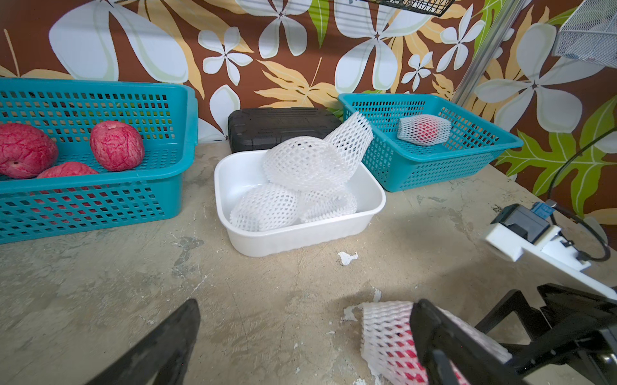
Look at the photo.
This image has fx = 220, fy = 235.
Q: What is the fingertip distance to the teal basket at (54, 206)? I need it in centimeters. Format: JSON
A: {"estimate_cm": 31}
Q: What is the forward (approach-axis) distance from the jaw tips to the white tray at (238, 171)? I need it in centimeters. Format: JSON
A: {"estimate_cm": 27}
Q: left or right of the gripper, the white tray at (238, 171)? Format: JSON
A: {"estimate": "left"}
